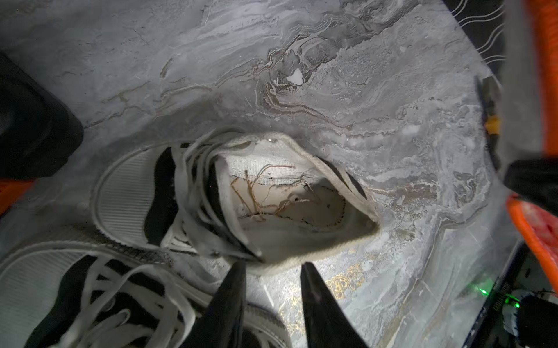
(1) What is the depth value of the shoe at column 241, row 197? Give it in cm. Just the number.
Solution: 20.9
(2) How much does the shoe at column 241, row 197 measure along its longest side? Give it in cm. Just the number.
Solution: 21.7
